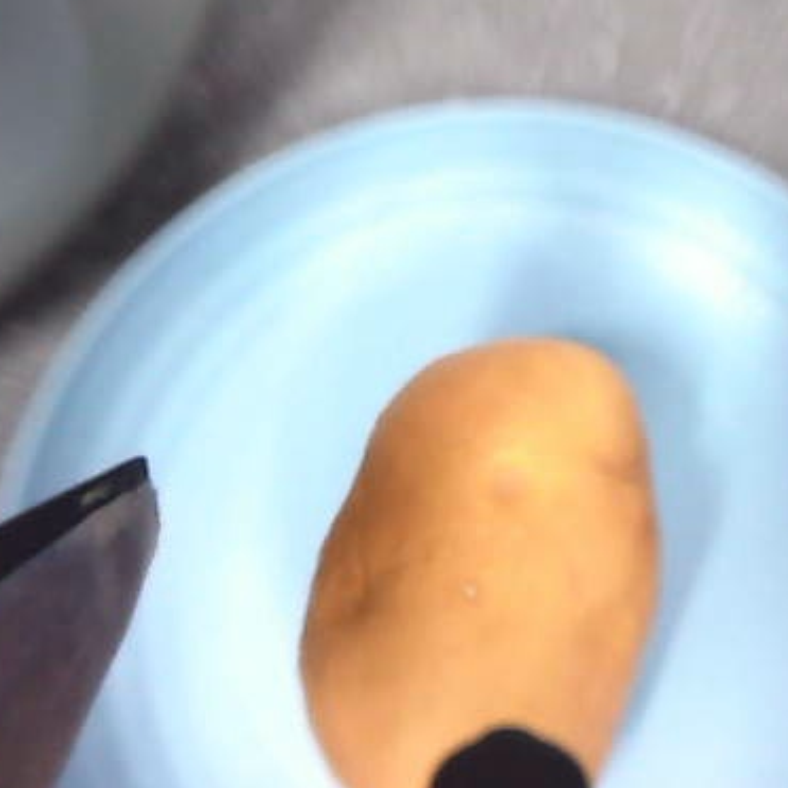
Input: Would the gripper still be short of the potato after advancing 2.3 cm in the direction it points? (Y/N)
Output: N.
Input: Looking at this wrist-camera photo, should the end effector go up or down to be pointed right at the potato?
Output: Down.
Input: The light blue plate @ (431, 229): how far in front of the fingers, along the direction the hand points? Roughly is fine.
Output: 10 cm.
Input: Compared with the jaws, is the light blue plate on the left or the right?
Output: Left.
